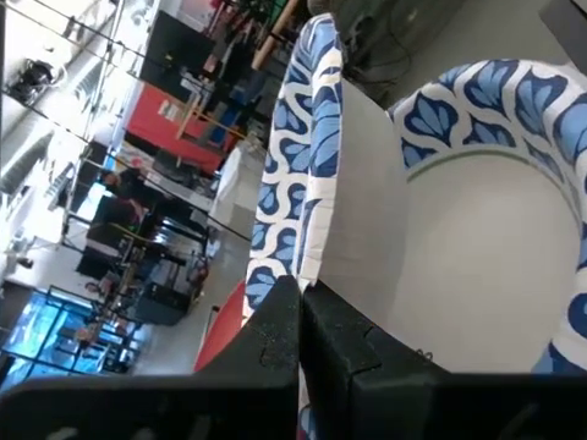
What's the depth to the point at (163, 33)?
a) 2.79 m
b) 4.46 m
c) 7.14 m
d) 1.74 m
=> a
Which object has the greater depth, the point at (0, 358) or the point at (493, 361)?
a) the point at (493, 361)
b) the point at (0, 358)
=> b
Is it the point at (431, 236) or the point at (40, 103) that's farther from the camera?
a) the point at (431, 236)
b) the point at (40, 103)
=> b
What distance separates the point at (0, 358) from the point at (493, 361)?
a) 5.98 m
b) 3.91 m
=> a
Find the distance between the point at (356, 70) and the camera.
a) 4.44 m
b) 1.72 m
c) 7.14 m
d) 2.76 m
=> d
Measure the point at (356, 70) to the point at (40, 103), straight line.
a) 11.15 m
b) 19.31 m
c) 3.72 m
d) 6.44 m
=> c
distance camera the point at (155, 265)
a) 5.18 m
b) 2.60 m
=> a
